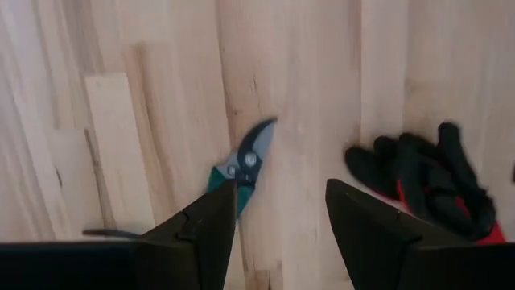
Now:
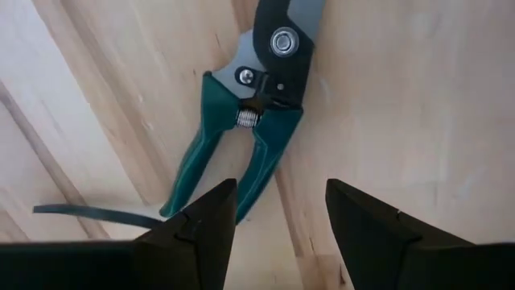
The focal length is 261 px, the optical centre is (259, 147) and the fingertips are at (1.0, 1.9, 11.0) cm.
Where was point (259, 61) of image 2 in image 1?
[239, 166]
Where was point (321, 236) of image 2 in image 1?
[259, 256]
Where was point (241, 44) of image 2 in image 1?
[231, 157]
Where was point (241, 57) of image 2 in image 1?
[231, 162]
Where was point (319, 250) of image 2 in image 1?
[257, 266]
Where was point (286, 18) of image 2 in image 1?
[252, 149]
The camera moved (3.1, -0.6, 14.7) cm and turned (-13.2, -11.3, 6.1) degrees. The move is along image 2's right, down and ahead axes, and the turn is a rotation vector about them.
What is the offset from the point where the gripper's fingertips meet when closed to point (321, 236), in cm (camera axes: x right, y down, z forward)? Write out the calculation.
In image 1: (259, 256)
Lens distortion: small
Corrected for the turn = (259, 256) rotated by (13.2, 11.3, -6.1) degrees = (318, 189)
Disparity in y = 189 − 236 = -47 px
Pixels from centre = 189 − 147 = 42 px
Depth = (focal length × move down − pixels from centre × move ahead) ÷ disparity = (261 × (-0.6) − 42 × 14.7) ÷ (-47) = (-156.6 − 617.4) ÷ (-47) = -774 ÷ (-47) = 16.5 cm
Right of the camera = (x − centre x) × depth ÷ focal length = (321 − 259) × 16.5 ÷ 261 = 3.9 cm
Down from the camera = (y − centre y) × depth ÷ focal length = (236 − 147) × 16.5 ÷ 261 = 5.6 cm
Offset = (right, down, depth) − fingertips = (3.9, 5.6, 16.5) − (1.0, 1.9, 11.0) = (2.9, 3.7, 5.5) cm
Between the fingers? no
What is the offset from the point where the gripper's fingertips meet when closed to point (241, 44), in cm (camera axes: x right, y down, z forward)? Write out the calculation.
In image 1: (231, 157)
Lens distortion: small
Corrected for the turn = (231, 157) rotated by (13.2, 11.3, -6.1) degrees = (281, 96)
Disparity in y = 96 − 44 = 52 px
Pixels from centre = 96 − 147 = -51 px
Depth = (focal length × move down − pixels from centre × move ahead) ÷ disparity = (261 × (-0.6) − (-51) × 14.7) ÷ 52 = (-156.6 − (-749.7)) ÷ 52 = 593.1 ÷ 52 = 11.4 cm
Right of the camera = (x − centre x) × depth ÷ focal length = (241 − 259) × 11.4 ÷ 261 = -0.8 cm
Down from the camera = (y − centre y) × depth ÷ focal length = (44 − 147) × 11.4 ÷ 261 = -4.5 cm
Offset = (right, down, depth) − fingertips = (-0.8, -4.5, 11.4) − (1.0, 1.9, 11.0) = (-1.8, -6.4, 0.4) cm
Between the fingers? no
